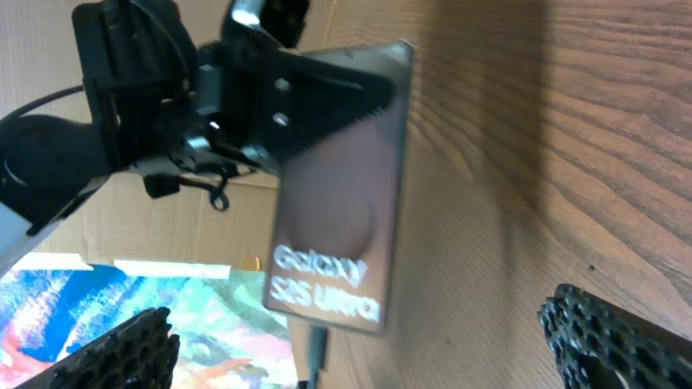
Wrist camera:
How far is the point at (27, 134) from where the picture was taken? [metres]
0.236
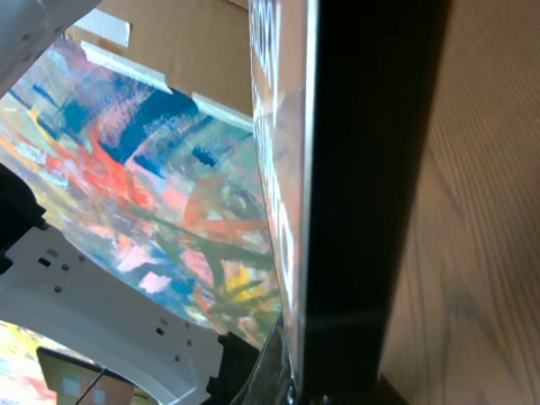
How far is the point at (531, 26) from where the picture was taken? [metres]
0.337
